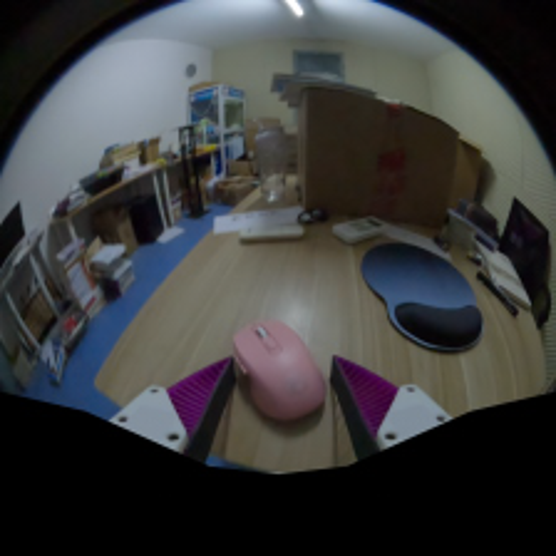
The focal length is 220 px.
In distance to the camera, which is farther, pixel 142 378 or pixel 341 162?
pixel 341 162

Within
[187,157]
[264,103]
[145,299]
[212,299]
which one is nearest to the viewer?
[212,299]

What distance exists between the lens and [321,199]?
1.577 ft

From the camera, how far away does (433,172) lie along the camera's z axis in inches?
15.12

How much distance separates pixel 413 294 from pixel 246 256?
0.268 metres

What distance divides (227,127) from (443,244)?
3663mm

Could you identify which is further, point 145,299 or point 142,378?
point 145,299

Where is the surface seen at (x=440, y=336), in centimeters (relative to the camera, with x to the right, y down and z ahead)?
(19.8, 7.2, 20.1)

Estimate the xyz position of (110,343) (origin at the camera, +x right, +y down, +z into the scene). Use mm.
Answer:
(-1036, 409, 982)

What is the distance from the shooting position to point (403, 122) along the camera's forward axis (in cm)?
32.5

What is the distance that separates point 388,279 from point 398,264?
55 mm

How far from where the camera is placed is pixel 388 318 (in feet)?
0.803

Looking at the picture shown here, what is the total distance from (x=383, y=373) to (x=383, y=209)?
1.381 feet

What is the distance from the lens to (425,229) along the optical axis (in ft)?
1.538

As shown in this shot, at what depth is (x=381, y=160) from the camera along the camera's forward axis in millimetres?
396

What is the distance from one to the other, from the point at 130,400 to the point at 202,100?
12.549ft

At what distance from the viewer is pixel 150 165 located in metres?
1.757

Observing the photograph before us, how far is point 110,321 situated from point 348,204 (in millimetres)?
1539

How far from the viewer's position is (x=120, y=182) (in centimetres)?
139.7

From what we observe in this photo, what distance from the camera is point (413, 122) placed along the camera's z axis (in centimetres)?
31.8

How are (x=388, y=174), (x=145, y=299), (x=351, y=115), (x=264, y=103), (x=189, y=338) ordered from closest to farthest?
(x=189, y=338), (x=351, y=115), (x=388, y=174), (x=145, y=299), (x=264, y=103)

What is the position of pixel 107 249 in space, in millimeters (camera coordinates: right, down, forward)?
(-1308, -215, 1267)

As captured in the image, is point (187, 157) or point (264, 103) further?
point (264, 103)
